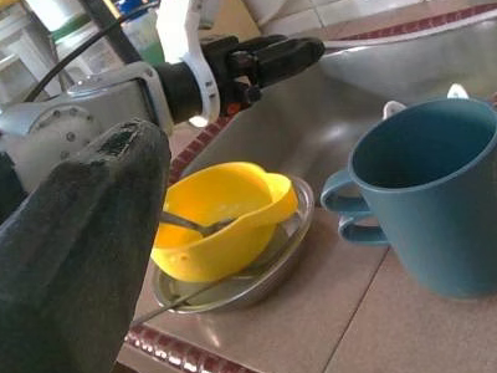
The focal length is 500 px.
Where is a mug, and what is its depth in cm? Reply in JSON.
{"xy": [420, 168], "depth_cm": 30.8}
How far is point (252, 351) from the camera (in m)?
0.328
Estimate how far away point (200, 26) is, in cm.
36.6
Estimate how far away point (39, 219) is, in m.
0.063
